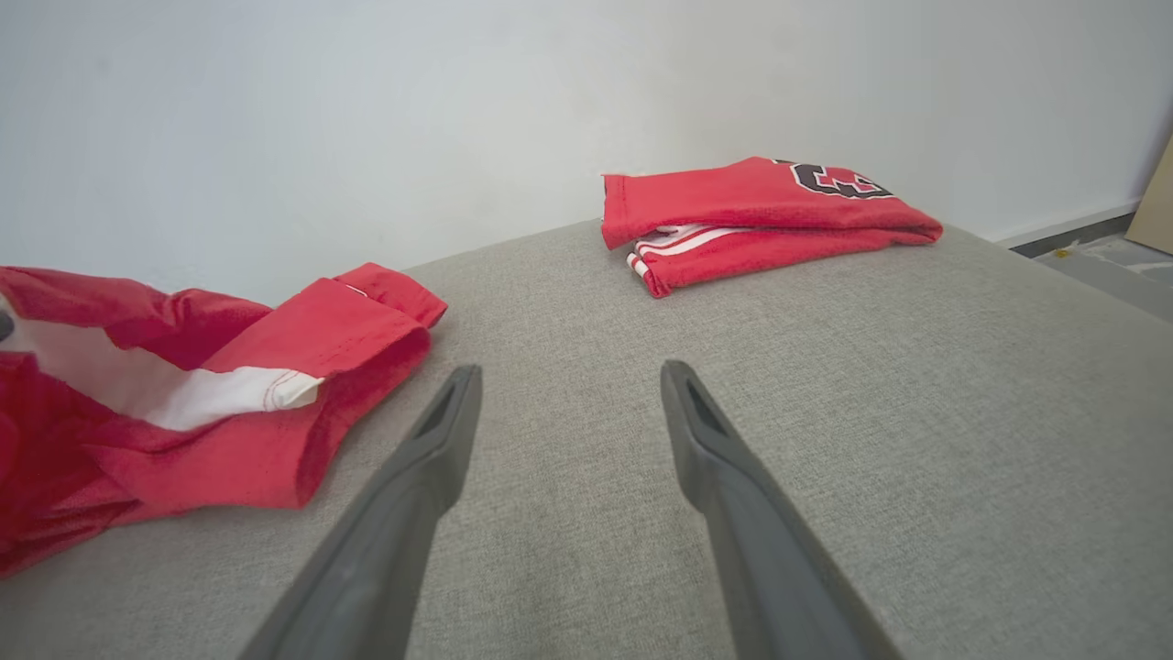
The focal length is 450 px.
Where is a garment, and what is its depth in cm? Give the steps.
Position in the image: (759, 214)
Endpoints: (605, 239), (905, 203)
Size in pixels = √((905 - 605)² + (239 - 203)²) = 302 px
Physical size ≈ 20.6 cm
Distance from the camera = focal length · physical size / size in pixels = 450 · 20.6 / 302 = 30.7 cm
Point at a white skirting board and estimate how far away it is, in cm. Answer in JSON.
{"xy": [1048, 227], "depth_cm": 75.4}
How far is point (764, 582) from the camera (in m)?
0.061
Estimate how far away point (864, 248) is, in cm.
28.9
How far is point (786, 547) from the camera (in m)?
0.064
